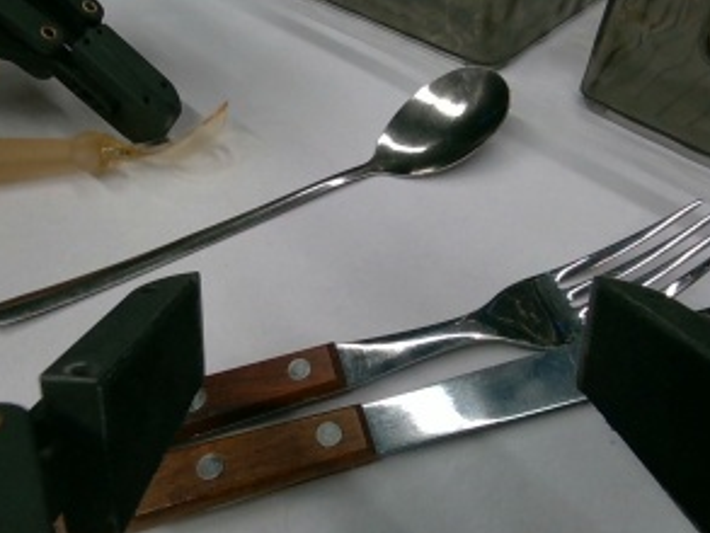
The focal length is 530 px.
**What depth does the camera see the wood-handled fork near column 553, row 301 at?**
14.4cm

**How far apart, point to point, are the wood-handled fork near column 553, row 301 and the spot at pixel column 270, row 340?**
7.8cm

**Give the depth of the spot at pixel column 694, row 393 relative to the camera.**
7.0cm

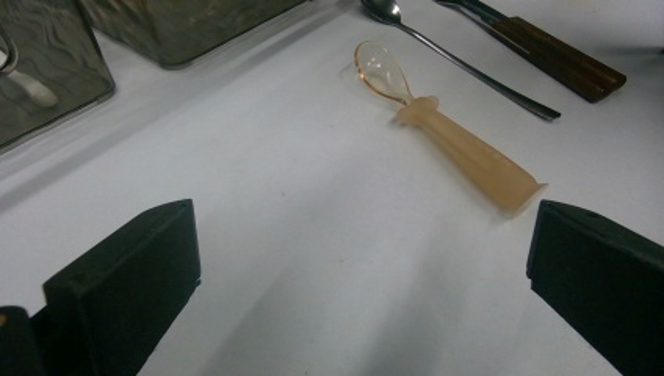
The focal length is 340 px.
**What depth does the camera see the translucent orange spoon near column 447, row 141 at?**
17.4cm

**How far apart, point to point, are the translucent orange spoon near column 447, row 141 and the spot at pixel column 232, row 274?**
12.1cm

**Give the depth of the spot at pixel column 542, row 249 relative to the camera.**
7.9cm

